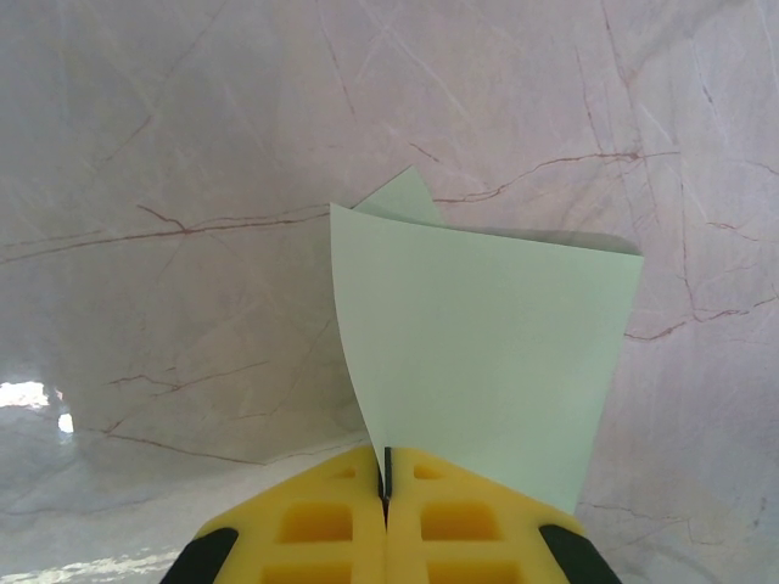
[request] Test item: indicate whether the thin pale mint-green paper sheet at [482, 340] is located left or right of the gripper.
[A] right [B] left
[reply] A
[request] For this image, determine the depth of the thin pale mint-green paper sheet at [482, 340].
[A] 167 millimeters [B] 107 millimeters
[reply] B
